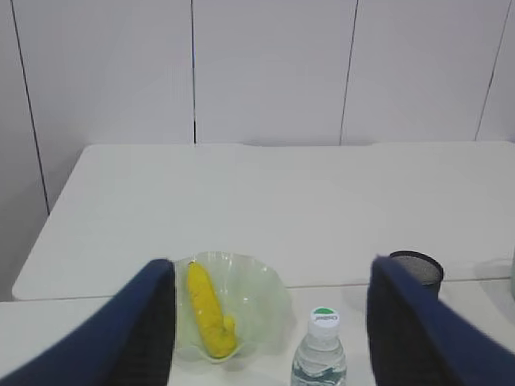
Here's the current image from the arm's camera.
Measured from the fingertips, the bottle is 0.443 m away.
